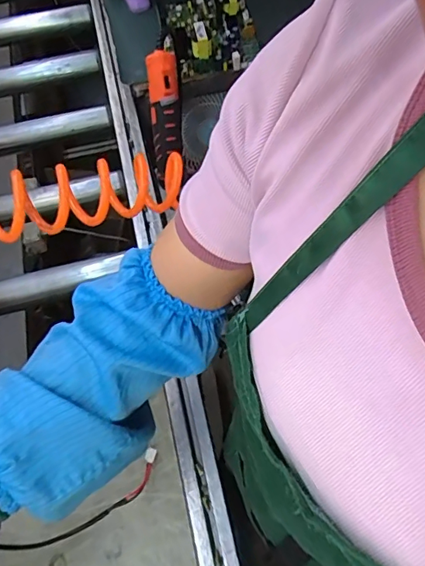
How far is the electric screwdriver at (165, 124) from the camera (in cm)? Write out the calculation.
Edges: (152, 51), (164, 184)
True span across the view ~ 19.5 cm
Span in the image = sqrt((164 - 152)**2 + (184 - 51)**2) = 134 px
Focal length ~ 470 px
Depth = focal length * true span / span in the image = 470 * 19.5 / 134 = 68.4 cm
